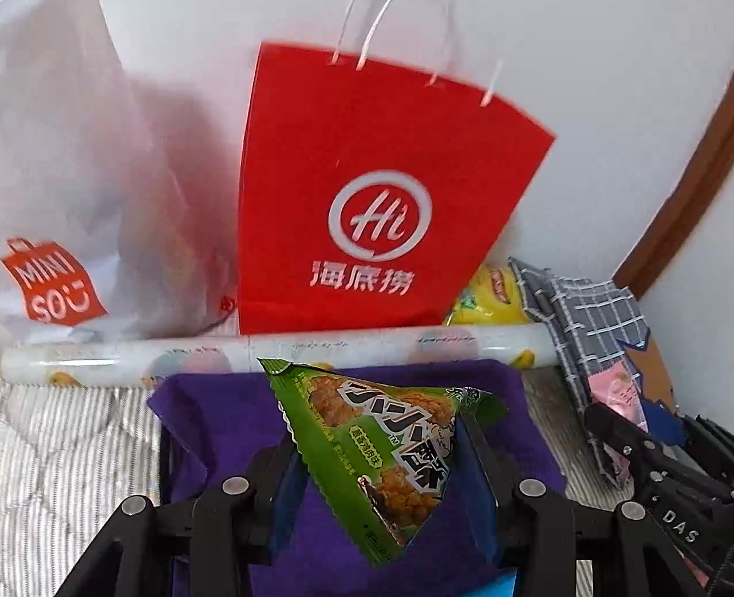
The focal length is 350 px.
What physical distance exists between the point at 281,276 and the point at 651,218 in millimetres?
656

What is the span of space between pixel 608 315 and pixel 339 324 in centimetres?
42.7

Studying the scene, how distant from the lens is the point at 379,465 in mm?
92

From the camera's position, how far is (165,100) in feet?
0.822

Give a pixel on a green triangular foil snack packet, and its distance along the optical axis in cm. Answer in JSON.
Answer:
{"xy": [378, 451], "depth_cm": 9.4}

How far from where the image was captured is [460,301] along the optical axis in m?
0.408

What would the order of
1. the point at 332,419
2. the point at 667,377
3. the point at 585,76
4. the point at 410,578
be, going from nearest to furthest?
1. the point at 332,419
2. the point at 410,578
3. the point at 585,76
4. the point at 667,377

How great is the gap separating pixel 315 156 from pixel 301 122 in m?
0.028

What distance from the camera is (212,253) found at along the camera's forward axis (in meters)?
0.337

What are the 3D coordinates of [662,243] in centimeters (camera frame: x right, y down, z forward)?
(55.5, -12.0, 49.0)

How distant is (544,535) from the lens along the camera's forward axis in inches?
2.00

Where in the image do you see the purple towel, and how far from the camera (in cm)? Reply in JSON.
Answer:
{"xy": [216, 426], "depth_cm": 26.1}

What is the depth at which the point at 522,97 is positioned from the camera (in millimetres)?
321

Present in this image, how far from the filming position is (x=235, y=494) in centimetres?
6.7

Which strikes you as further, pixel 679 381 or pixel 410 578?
pixel 679 381

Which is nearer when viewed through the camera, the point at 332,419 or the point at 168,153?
the point at 332,419

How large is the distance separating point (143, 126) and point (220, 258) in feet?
0.583

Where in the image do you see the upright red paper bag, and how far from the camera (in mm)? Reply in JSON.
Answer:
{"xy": [373, 191], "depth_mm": 264}

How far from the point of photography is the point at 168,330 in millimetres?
282

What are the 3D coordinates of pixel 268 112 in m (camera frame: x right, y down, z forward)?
(-0.065, -0.123, 0.202)
